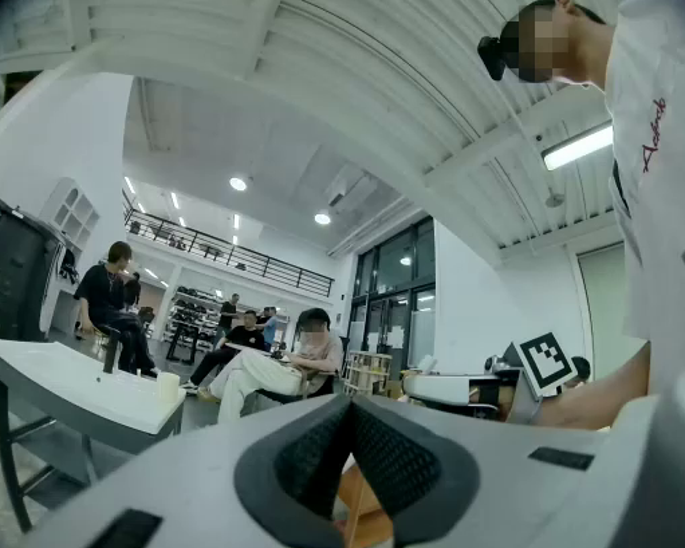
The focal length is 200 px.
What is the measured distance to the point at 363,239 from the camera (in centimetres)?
656.8

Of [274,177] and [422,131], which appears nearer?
[422,131]

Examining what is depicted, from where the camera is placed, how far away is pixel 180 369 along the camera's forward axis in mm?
2475

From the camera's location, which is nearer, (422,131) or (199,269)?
(422,131)

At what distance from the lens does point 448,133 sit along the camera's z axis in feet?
4.678

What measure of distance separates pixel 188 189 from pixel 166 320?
4463mm

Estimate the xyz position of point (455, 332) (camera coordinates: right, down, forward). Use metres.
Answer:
(1.869, 0.958, 2.987)

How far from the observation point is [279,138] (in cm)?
474.0

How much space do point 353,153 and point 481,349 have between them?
3040 mm

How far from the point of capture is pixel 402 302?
4743 millimetres

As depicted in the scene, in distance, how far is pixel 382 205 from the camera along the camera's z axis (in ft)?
19.404

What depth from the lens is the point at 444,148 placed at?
1564mm

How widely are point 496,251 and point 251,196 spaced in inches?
285.32

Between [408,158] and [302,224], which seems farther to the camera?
[302,224]

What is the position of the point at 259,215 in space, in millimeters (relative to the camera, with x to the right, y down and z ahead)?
(-2910, -2101, 6783)

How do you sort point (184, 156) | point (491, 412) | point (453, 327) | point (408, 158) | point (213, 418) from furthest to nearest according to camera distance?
point (184, 156) > point (453, 327) > point (408, 158) > point (213, 418) > point (491, 412)

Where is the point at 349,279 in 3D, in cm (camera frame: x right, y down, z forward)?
(22.4, 17.8, 679.3)

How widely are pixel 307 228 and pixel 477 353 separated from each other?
6.670 m

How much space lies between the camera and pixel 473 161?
4.661 feet

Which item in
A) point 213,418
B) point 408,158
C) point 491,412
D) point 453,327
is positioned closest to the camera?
point 491,412

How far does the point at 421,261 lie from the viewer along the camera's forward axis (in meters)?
4.691

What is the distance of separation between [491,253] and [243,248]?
6.760 m

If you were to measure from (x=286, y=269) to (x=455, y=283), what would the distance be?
17.870 feet
